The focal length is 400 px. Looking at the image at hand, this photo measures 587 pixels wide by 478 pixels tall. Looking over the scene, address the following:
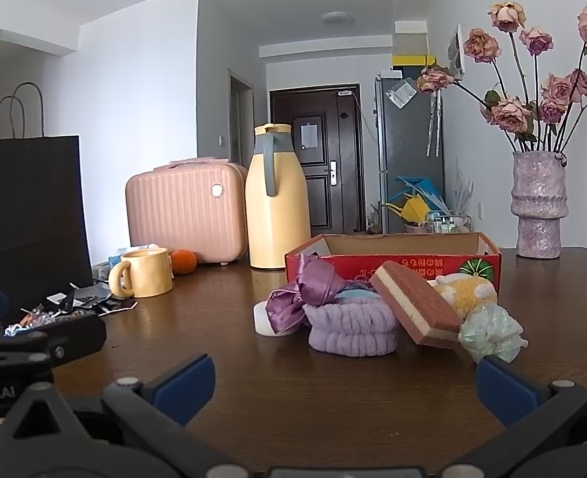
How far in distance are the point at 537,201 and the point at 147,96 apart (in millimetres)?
3174

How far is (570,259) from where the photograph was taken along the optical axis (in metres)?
0.739

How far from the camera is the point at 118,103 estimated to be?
10.438ft

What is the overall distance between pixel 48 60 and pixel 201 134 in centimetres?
203.4

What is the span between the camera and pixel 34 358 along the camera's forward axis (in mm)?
125

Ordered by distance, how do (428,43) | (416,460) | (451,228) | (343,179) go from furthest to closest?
1. (343,179)
2. (428,43)
3. (451,228)
4. (416,460)

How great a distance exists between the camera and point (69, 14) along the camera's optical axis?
291.7 cm

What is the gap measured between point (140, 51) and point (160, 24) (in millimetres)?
292

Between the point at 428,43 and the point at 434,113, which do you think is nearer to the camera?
the point at 434,113

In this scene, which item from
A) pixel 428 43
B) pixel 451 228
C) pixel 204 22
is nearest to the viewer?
pixel 451 228

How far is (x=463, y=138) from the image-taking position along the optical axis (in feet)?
8.070

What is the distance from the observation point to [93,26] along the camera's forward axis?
3.142 meters

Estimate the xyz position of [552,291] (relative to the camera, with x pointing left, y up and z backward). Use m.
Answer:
(-0.409, -0.081, -0.542)

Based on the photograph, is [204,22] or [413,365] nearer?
[413,365]

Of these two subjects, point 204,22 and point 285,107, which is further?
point 285,107

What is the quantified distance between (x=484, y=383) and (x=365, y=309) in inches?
11.14

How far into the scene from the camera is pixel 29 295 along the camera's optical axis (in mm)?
621

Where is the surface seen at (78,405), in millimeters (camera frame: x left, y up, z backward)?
(55, -40, -84)

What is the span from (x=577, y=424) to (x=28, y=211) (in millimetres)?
799

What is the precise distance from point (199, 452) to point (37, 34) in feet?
12.893

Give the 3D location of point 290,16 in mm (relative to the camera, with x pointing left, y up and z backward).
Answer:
(100, 2332, -3775)

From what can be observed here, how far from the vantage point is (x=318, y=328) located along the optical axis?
1.416 feet

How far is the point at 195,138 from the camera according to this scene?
310.2cm
